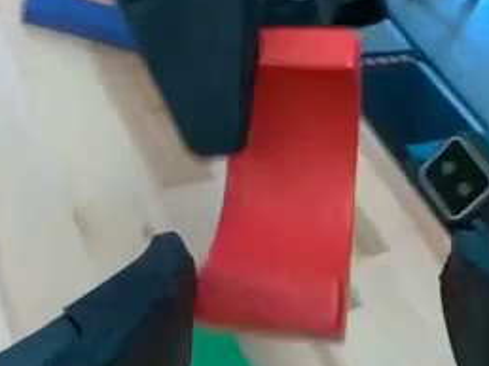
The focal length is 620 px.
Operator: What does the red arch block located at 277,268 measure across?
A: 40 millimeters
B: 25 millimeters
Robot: B: 25 millimeters
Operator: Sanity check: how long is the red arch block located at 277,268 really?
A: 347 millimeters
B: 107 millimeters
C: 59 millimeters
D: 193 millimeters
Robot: C: 59 millimeters
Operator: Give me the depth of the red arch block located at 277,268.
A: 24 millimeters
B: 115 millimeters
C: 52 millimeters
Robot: B: 115 millimeters
